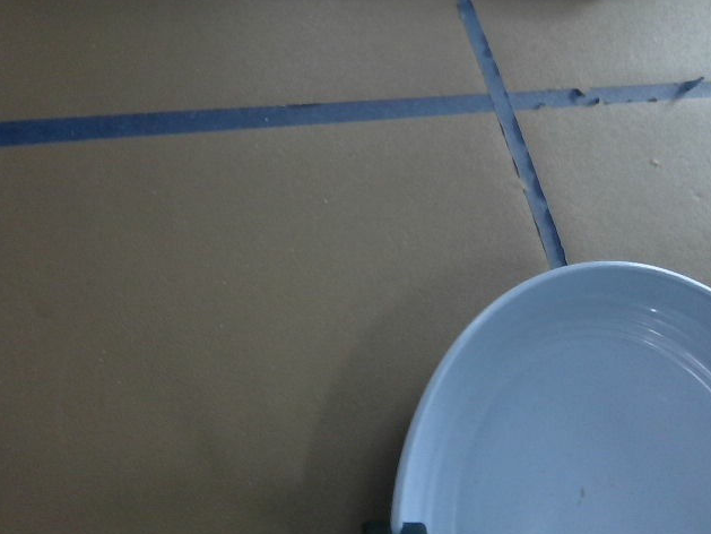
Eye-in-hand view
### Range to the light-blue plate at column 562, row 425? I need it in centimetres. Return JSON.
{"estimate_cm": 20.9}

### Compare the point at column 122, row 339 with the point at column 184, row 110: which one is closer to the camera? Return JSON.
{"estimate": "point at column 122, row 339"}

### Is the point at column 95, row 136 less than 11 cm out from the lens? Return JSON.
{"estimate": false}

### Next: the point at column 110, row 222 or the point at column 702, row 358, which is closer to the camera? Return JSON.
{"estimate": "point at column 110, row 222"}

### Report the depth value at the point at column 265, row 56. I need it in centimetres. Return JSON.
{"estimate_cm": 22.1}

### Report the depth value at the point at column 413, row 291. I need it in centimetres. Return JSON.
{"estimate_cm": 21.2}

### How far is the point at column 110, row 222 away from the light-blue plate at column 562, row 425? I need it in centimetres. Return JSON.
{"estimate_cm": 18.9}

